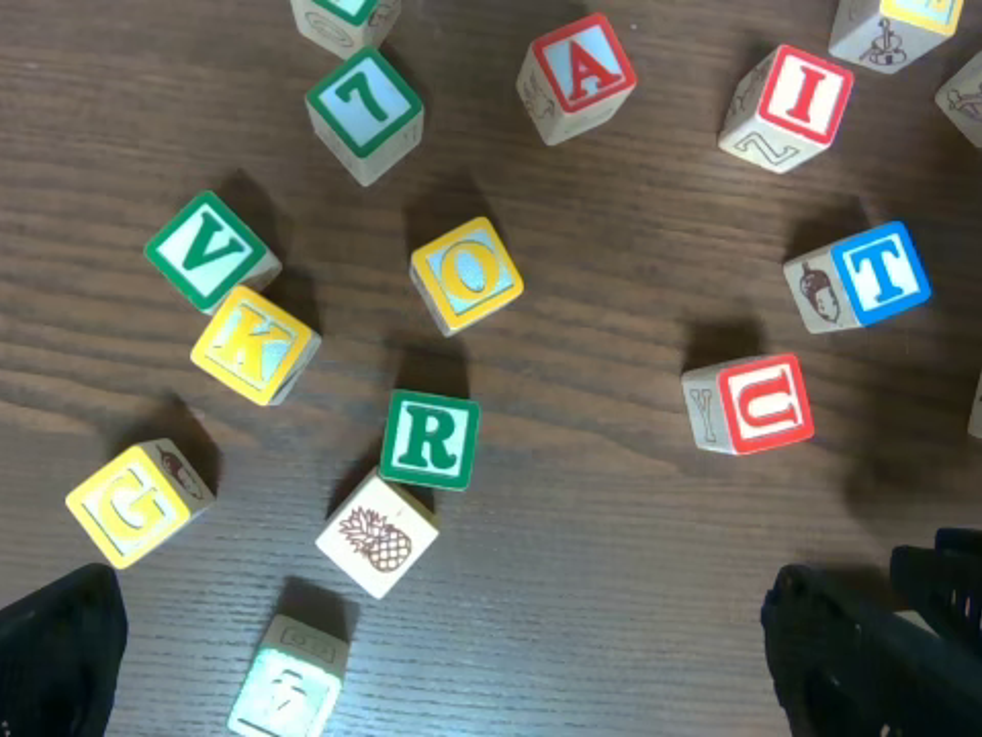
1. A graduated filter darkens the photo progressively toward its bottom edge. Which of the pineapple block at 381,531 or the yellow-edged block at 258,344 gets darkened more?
The pineapple block
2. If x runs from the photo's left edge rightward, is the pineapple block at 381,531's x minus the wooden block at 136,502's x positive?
Yes
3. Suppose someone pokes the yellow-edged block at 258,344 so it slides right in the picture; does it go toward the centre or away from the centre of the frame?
Toward the centre
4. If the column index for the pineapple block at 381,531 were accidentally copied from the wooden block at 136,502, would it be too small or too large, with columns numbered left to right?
Too small
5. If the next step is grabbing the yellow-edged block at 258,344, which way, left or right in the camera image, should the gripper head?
Left
